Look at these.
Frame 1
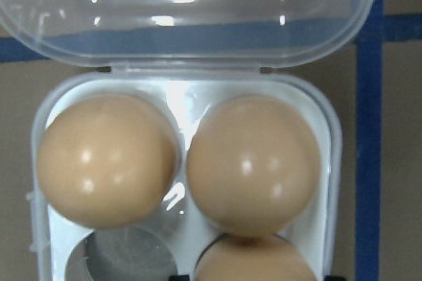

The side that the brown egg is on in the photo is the left.
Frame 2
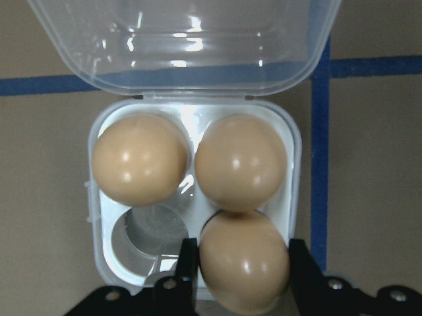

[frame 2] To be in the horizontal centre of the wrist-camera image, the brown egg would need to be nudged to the right.
